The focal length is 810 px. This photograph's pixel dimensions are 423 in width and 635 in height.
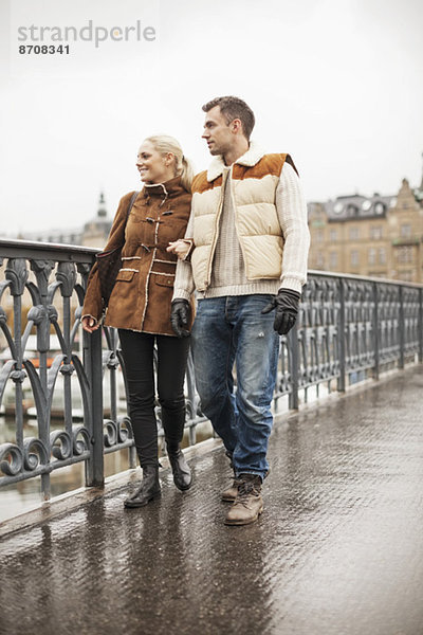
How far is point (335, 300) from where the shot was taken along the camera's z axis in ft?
29.8

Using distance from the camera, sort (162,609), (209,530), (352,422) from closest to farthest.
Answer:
(162,609)
(209,530)
(352,422)

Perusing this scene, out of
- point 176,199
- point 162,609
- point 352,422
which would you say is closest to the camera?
point 162,609

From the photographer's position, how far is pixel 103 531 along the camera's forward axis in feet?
11.2

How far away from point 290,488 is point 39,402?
137cm

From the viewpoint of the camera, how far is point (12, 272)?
374 centimetres

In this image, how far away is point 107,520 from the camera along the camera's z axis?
3.61 metres

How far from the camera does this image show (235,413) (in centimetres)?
424

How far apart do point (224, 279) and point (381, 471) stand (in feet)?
5.22

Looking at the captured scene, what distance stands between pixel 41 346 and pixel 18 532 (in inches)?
38.8

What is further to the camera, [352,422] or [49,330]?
[352,422]

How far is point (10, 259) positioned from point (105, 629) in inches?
74.5

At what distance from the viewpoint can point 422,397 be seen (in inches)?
326

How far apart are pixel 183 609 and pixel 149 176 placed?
2.21 metres

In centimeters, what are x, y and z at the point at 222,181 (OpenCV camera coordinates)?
(5, -65, 384)

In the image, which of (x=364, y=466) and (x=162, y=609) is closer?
(x=162, y=609)

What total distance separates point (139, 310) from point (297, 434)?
8.14 feet

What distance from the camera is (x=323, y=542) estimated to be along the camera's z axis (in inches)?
127

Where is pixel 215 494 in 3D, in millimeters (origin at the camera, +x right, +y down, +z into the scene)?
(19, 895, 4082)

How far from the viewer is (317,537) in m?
3.31

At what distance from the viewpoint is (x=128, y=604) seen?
2.55 meters

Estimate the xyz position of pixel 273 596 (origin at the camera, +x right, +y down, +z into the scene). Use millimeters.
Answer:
(200, 902, 2615)

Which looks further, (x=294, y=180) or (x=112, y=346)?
(x=112, y=346)
